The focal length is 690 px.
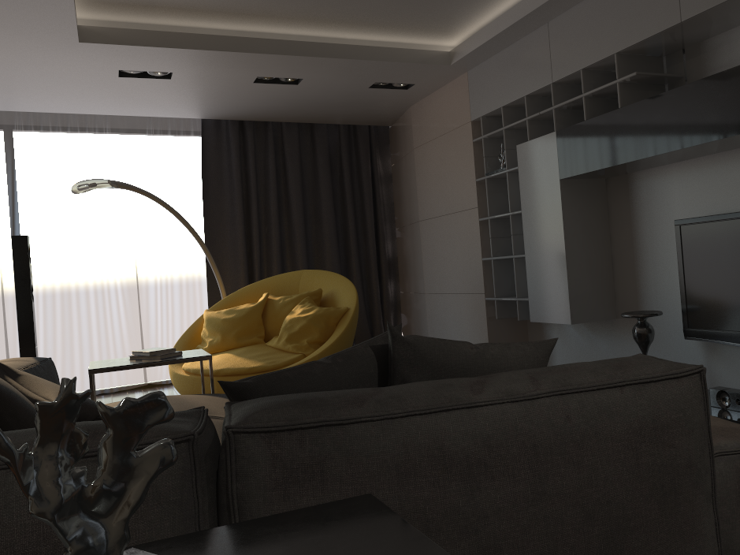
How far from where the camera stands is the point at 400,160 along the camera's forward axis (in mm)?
7180

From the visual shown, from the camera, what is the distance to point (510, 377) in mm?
1507

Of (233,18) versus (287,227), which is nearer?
(233,18)

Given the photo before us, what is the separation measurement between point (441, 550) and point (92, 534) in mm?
430

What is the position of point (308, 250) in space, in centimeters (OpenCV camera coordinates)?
(-64, -29, 733)

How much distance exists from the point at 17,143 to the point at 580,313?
5.10m

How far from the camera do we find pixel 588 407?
142 centimetres

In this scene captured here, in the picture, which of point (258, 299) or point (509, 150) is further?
point (258, 299)

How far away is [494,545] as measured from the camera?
4.38 ft

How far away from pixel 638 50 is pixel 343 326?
2.61m

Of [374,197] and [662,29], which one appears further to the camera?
[374,197]

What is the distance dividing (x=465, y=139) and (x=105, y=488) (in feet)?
16.7

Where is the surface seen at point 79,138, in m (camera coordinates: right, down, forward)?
(-2.68, -1.29, 6.67)

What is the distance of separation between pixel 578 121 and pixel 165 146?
4.24m

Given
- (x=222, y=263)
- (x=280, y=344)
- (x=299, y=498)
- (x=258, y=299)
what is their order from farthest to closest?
1. (x=222, y=263)
2. (x=258, y=299)
3. (x=280, y=344)
4. (x=299, y=498)

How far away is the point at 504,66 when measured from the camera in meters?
4.99

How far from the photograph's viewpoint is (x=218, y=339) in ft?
17.4

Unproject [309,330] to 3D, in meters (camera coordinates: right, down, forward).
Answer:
(-0.42, 0.38, 4.98)

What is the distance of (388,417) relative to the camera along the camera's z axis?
1.36 metres

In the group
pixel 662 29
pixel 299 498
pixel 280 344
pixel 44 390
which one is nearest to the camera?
pixel 299 498

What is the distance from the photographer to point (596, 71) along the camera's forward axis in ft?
13.8

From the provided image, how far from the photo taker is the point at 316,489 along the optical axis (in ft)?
4.29

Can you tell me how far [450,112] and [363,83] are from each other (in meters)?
0.77
